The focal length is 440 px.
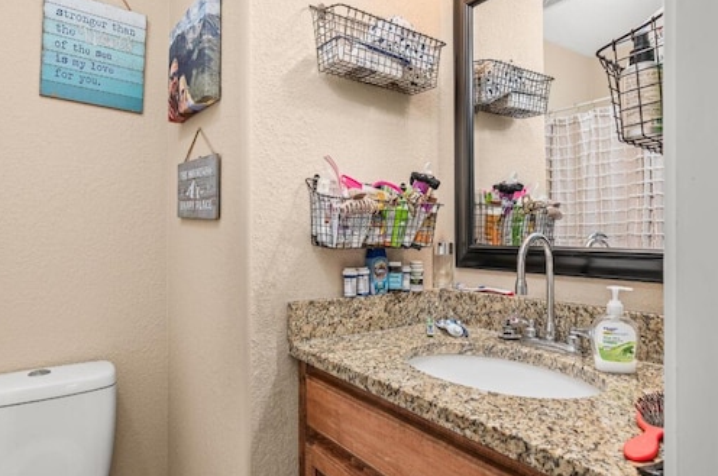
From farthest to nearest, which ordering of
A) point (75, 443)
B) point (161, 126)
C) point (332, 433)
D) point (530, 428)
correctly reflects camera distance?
1. point (161, 126)
2. point (75, 443)
3. point (332, 433)
4. point (530, 428)

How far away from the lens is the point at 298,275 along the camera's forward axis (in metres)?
1.18

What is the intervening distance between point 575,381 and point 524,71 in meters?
0.84

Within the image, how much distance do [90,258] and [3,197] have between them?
0.31 metres

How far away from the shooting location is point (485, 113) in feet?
4.54

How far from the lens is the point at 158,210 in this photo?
63.6 inches

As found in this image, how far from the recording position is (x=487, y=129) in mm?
1385

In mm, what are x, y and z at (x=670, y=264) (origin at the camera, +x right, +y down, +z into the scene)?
(262, 22, 387)

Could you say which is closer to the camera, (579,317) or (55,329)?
(579,317)

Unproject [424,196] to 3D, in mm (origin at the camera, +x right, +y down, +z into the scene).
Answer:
(182, -119, 1254)

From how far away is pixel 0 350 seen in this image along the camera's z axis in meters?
1.31

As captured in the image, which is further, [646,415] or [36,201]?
[36,201]

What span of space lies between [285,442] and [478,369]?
532mm

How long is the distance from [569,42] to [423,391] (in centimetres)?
98

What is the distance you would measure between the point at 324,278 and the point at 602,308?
69cm

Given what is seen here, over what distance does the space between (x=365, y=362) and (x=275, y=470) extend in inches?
17.0

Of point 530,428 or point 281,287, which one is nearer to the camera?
point 530,428

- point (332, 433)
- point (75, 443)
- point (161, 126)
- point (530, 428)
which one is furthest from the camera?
point (161, 126)

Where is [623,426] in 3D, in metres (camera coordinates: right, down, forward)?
(0.39, 0.28, 0.69)

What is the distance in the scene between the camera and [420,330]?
1300mm

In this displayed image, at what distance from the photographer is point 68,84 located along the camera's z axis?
4.61 ft

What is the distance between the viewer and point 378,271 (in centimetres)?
128

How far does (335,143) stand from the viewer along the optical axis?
124 cm
